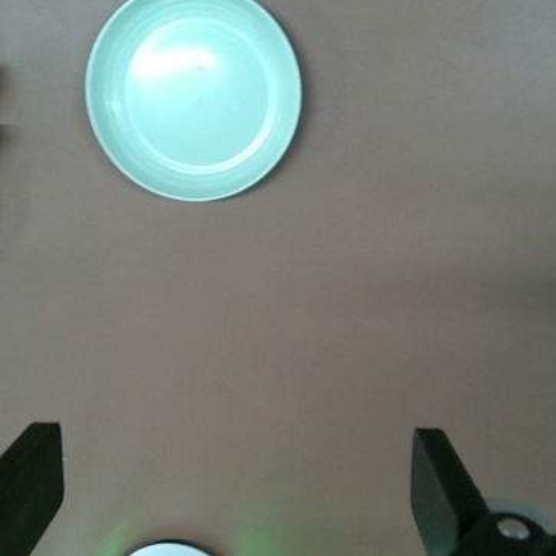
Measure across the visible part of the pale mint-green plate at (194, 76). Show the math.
True size ≈ 19.7 cm
Edges: (86, 90), (300, 90)
Apparent size = 300 − 86 = 214 px
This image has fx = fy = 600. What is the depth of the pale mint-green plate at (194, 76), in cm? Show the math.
Distance = focal length × true size ÷ apparent size = 600 × 19.7 ÷ 214 = 55.2 cm
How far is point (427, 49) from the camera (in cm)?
54.6
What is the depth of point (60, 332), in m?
0.635
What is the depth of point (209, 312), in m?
0.618
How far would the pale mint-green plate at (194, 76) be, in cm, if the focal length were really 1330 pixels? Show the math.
Distance = focal length × true size ÷ apparent size = 1330 × 19.7 ÷ 214 = 122.4 cm
